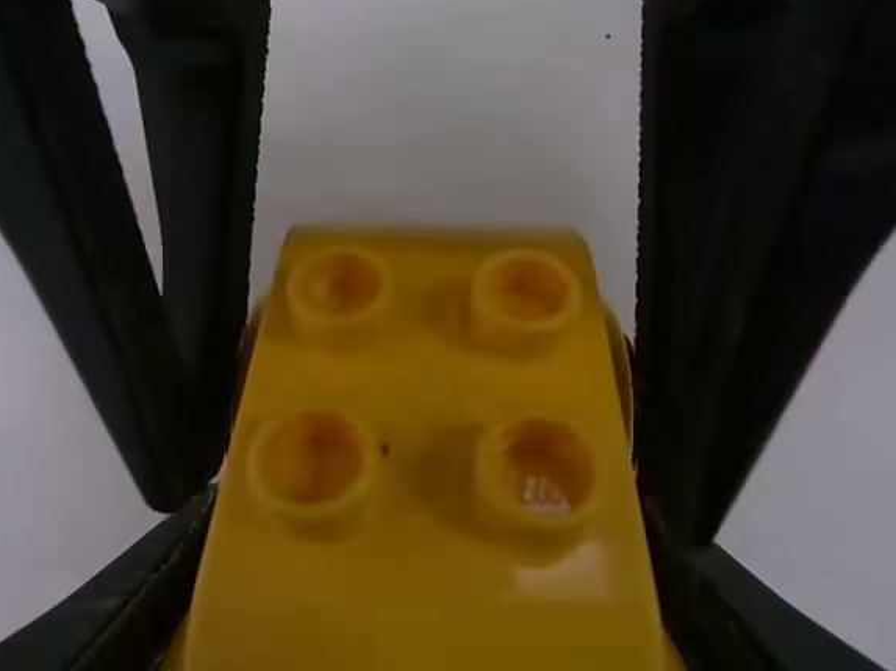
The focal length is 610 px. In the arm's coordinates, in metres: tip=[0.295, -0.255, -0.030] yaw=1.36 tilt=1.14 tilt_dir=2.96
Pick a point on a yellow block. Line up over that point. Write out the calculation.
Yellow block: at (419, 374)
Where the gripper would land: (412, 523)
Gap right in the image ≈ 0.004 m
Gap up in the image ≈ -0.001 m
Image right, in the arm's axes = (cos(yaw), sin(yaw)) = (cos(1.36), sin(1.36)) = (0.209, 0.978)
Image up, in the arm's axes = (-sin(yaw), cos(yaw)) = (-0.978, 0.209)
Move = gap right · image right + gap up · image up = 0.004 · (0.209, 0.978) + (-0.001) · (-0.978, 0.209) = (0.002, 0.004) m
Target = tip + move = (0.295, -0.255) + (0.002, 0.004) = (0.297, -0.251) m
Length of the move = √(0.002² + 0.004²) = 0.004 m
Already lined up (within 0.02 m)? 0.004 < 0.02, so yes
